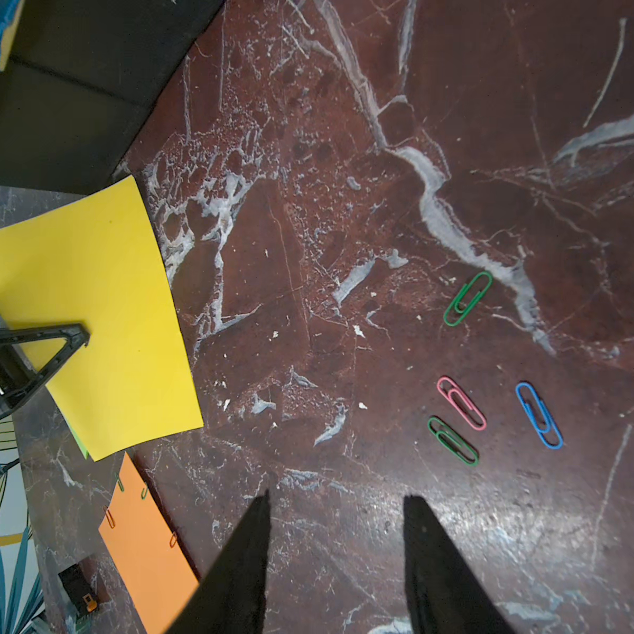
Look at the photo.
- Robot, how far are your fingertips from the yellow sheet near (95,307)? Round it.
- about 33 centimeters
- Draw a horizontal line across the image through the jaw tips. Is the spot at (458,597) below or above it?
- below
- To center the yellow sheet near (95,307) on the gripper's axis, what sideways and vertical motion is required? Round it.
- left by 23 centimeters; down by 6 centimeters
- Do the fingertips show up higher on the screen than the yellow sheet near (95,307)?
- no
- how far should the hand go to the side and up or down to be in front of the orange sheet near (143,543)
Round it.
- left by 20 centimeters; down by 28 centimeters
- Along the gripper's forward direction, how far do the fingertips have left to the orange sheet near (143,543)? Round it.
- about 17 centimeters
